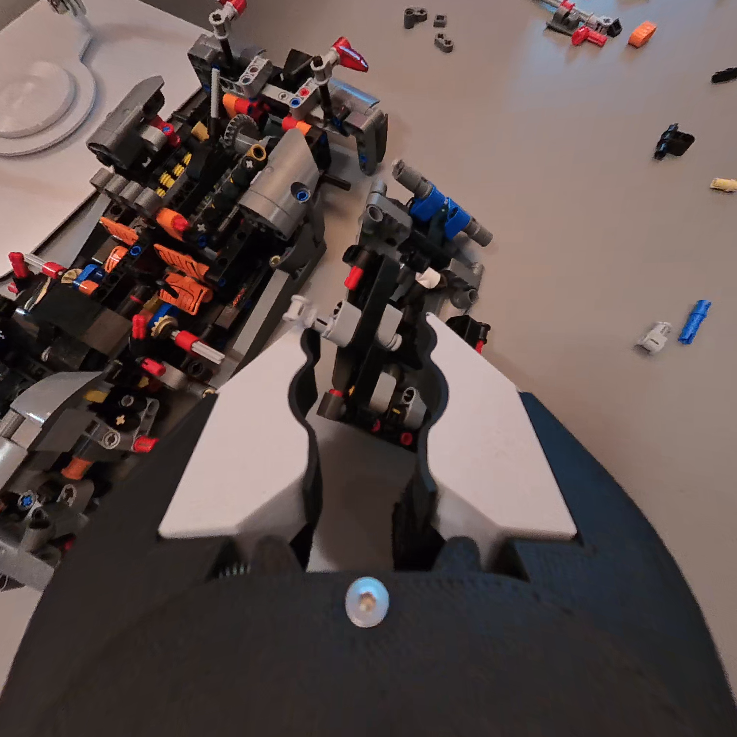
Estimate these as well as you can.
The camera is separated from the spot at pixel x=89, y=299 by 0.146 m.
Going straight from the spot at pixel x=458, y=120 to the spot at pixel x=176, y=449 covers 0.239 m.
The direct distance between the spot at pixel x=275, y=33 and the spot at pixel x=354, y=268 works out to 0.233 m.
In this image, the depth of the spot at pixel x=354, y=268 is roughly 0.136 m.
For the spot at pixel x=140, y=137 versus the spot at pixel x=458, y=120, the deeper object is the spot at pixel x=458, y=120.
